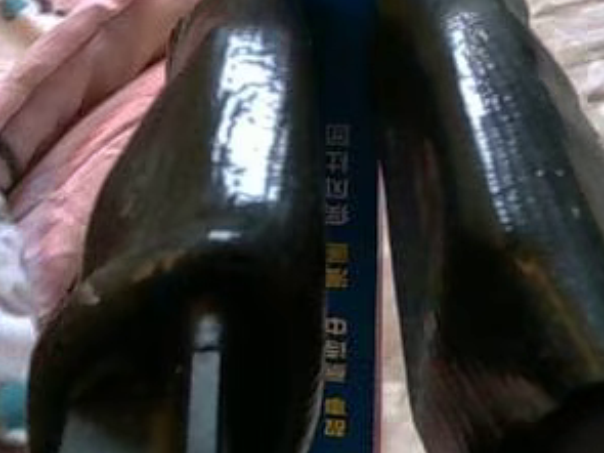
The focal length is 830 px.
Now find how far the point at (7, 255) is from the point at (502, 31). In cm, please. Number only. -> 42.1
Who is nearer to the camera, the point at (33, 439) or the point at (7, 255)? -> point at (33, 439)
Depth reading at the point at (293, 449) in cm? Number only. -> 8.0
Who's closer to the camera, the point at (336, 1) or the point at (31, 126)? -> point at (336, 1)
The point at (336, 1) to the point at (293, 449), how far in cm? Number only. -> 4.4
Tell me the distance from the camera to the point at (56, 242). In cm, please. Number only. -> 48.0
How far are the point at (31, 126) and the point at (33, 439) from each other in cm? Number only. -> 45.4
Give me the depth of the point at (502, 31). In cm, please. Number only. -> 6.9
